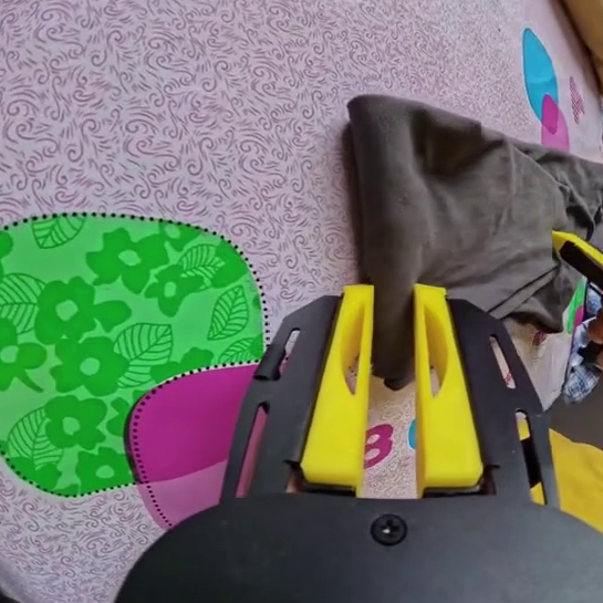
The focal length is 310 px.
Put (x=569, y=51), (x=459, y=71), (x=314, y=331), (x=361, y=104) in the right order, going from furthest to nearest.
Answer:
(x=569, y=51), (x=459, y=71), (x=361, y=104), (x=314, y=331)

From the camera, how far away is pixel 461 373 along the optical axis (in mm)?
78

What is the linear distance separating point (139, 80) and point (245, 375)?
14.7 centimetres

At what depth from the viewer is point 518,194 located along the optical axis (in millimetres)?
231

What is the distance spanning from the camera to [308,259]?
16.8 centimetres

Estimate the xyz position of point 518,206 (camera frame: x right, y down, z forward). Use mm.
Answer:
(198, -91, 234)

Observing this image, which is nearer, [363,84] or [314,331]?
[314,331]

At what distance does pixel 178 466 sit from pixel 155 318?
0.263ft

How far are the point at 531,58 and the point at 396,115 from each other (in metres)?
0.320

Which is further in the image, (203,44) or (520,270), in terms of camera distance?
(520,270)

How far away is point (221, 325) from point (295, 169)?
86 mm

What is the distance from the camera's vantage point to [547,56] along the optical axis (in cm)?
25.8

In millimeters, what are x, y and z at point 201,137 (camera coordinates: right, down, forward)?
(-48, -72, 129)

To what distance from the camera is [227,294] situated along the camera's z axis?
15.1 cm

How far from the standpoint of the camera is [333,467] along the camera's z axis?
6.5 centimetres

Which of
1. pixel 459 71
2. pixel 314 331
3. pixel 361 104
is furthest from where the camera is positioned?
pixel 459 71

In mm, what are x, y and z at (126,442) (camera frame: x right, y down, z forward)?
(-90, 67, 136)

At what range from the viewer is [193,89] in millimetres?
121

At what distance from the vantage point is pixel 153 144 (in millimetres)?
120

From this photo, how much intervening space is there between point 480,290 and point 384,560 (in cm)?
23.8

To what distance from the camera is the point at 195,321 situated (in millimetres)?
146

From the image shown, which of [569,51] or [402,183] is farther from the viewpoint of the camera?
[569,51]

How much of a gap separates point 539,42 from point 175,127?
46.7cm
